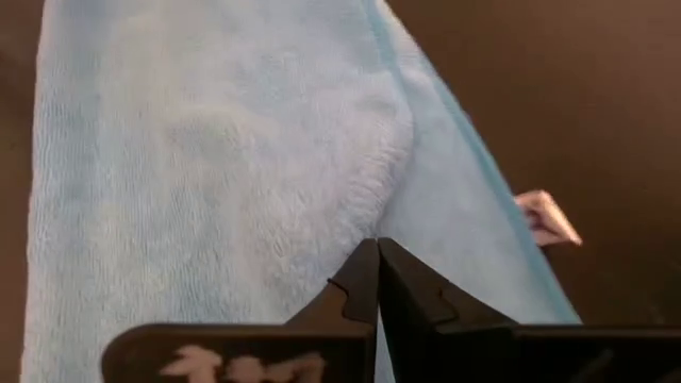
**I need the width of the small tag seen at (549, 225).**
around 1.5 centimetres

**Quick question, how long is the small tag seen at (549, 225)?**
around 2.4 centimetres

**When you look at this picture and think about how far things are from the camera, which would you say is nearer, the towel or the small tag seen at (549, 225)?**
the small tag

